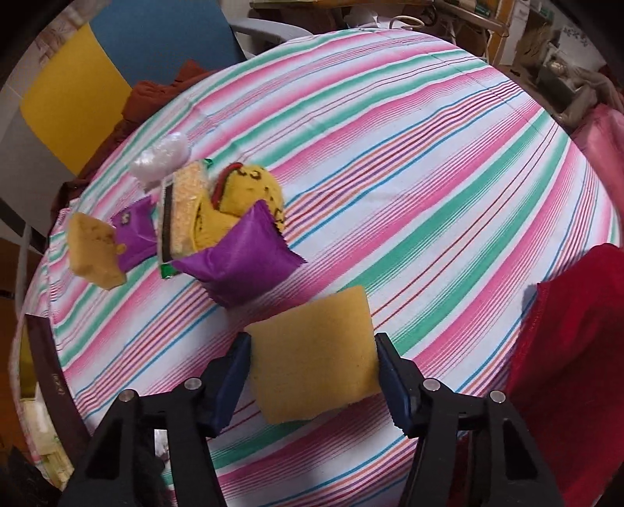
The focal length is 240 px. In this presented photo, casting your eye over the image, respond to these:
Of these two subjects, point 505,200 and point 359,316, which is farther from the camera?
point 505,200

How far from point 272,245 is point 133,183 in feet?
0.767

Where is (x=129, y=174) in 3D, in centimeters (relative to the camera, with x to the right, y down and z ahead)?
(-23.9, -12.9, 22.8)

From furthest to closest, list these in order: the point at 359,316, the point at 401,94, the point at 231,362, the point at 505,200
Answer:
1. the point at 401,94
2. the point at 505,200
3. the point at 359,316
4. the point at 231,362

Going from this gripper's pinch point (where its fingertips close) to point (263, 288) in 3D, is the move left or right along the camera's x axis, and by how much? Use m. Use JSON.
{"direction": "left", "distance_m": 0.032}

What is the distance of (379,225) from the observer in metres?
0.158

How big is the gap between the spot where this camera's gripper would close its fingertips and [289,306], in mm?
33

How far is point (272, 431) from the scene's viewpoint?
0.440 feet

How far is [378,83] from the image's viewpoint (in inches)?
7.78

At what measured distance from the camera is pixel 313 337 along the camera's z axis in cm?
11.0

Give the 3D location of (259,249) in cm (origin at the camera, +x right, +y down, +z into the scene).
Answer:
(-2.8, -1.3, 13.0)

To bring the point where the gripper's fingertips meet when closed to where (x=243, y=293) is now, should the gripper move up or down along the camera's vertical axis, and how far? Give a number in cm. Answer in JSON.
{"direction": "up", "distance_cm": 2.4}

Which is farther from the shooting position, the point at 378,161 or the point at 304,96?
the point at 304,96

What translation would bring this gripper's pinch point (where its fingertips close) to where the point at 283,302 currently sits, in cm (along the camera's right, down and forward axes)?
(-1.9, -1.7, 2.7)

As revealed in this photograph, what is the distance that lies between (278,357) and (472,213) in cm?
16.7

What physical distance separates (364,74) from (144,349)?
36.8 centimetres

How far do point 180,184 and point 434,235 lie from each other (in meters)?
0.212

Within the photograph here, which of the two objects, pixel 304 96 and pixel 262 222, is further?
pixel 304 96

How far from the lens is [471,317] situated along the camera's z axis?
131 millimetres

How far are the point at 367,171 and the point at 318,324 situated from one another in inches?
4.96

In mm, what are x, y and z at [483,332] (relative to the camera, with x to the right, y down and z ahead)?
(116, 39, 127)

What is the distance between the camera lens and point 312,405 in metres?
0.101

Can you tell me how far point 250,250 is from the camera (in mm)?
127

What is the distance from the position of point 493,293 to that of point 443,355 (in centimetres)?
5.8

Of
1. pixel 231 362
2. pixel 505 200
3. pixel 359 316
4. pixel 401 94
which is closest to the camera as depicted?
pixel 231 362

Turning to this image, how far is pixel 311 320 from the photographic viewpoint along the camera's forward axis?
111 mm

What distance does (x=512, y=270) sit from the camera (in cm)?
13.2
